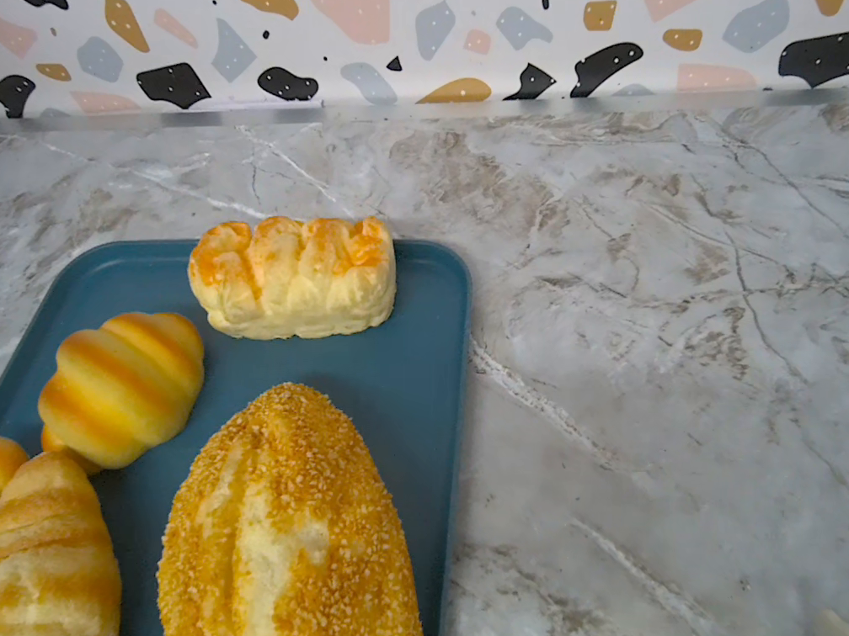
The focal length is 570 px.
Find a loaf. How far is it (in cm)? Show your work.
Pixel: (285, 568)
Edges: (164, 633), (414, 592)
Size in the image = √((414 − 164)² + (633 − 592)²) = 253 px
Physical size ≈ 9.3 cm
Depth = focal length × physical size / size in the image = 570 × 9.3 / 253 = 21.0 cm
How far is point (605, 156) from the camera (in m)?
0.378
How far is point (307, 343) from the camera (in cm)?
32.4
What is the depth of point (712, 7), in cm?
37.0
